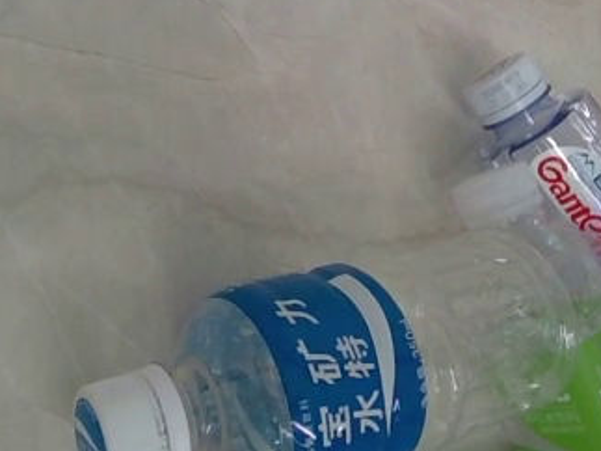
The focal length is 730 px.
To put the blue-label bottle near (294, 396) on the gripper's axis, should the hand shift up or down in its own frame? down
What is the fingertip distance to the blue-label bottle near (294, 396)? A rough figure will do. 10 cm
